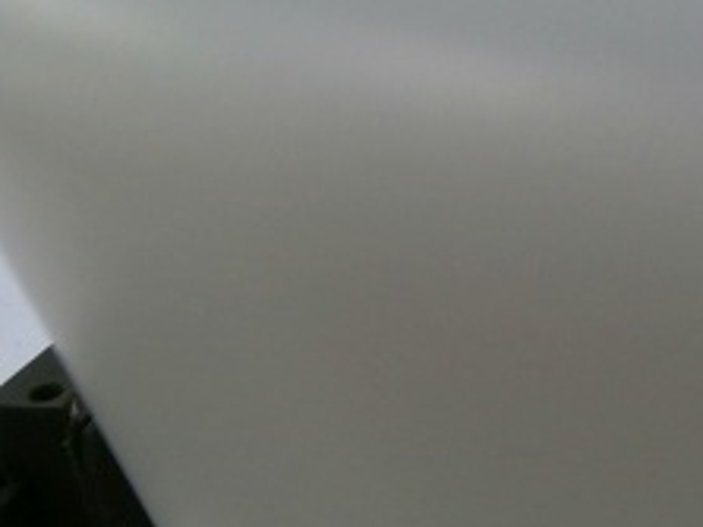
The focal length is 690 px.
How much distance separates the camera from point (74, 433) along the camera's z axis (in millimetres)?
70

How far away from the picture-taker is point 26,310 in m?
0.19

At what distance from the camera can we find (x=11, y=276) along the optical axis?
20.2 cm

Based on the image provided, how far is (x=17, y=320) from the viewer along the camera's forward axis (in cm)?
18.9

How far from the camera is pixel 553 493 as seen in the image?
8.2 cm

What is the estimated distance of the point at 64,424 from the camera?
69 mm

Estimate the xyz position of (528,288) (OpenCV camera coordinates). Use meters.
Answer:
(0.024, 0.003, 0.091)

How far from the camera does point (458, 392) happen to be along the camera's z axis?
8.9 centimetres

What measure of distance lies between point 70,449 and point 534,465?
5.2 centimetres

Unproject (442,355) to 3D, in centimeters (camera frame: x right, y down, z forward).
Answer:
(1.2, 1.2, 9.1)

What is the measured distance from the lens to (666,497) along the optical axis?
79 millimetres

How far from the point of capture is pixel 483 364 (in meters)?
0.09

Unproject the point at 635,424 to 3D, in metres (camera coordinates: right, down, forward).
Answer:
(0.036, 0.020, 0.082)

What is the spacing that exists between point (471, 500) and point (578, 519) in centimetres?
1.3
